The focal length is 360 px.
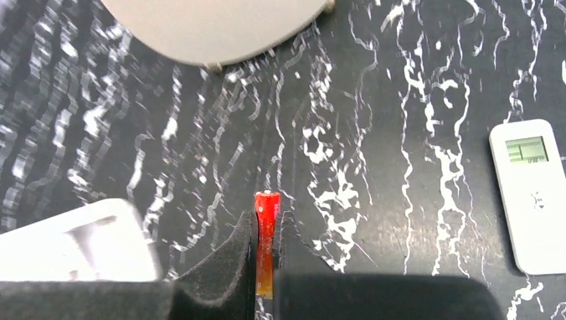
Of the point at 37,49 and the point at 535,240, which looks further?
the point at 37,49

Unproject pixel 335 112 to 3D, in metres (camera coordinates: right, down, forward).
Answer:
(0.057, -0.051, 0.399)

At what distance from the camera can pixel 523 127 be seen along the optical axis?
1.051 ft

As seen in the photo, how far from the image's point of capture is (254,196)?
0.395m

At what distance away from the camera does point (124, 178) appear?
0.453 metres

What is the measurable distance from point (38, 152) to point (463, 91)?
54.6 centimetres

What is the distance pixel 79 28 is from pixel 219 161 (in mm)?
339

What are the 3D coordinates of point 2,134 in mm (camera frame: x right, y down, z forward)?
(-413, -37, 539)

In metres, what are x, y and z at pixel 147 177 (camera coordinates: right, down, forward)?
(-0.164, 0.021, 0.443)

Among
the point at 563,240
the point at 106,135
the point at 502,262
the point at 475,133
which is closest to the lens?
the point at 563,240

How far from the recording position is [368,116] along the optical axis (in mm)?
387

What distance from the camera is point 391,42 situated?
406 mm

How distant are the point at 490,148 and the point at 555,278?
12.5 centimetres

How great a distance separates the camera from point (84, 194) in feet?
1.518

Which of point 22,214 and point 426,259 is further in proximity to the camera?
point 22,214

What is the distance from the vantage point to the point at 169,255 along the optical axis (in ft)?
1.323

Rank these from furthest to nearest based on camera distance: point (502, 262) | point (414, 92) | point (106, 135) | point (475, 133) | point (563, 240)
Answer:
point (106, 135), point (414, 92), point (475, 133), point (502, 262), point (563, 240)

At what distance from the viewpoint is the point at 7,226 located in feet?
1.588

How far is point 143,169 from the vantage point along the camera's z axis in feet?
1.471

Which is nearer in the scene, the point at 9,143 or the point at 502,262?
the point at 502,262

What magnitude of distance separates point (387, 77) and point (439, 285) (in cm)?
38.8

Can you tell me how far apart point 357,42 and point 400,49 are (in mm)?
48

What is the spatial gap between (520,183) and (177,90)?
0.392m
